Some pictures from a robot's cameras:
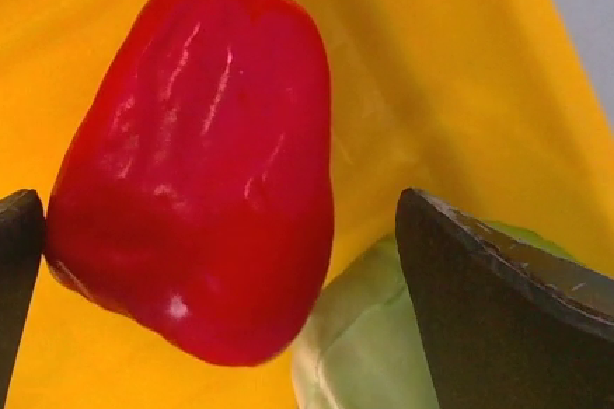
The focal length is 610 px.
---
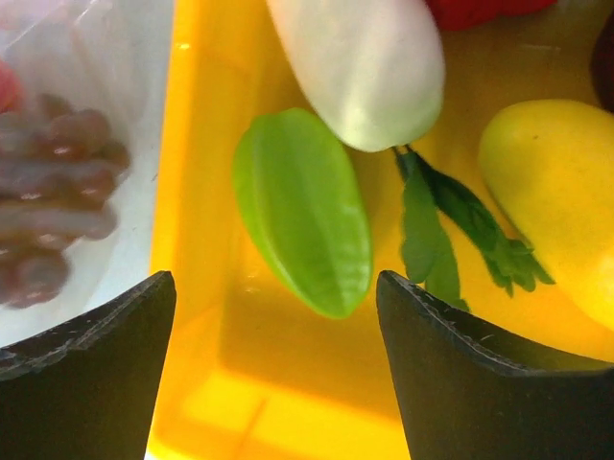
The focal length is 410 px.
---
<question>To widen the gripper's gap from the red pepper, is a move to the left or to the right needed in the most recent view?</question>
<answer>Left.</answer>
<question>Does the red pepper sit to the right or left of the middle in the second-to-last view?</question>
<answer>Left.</answer>
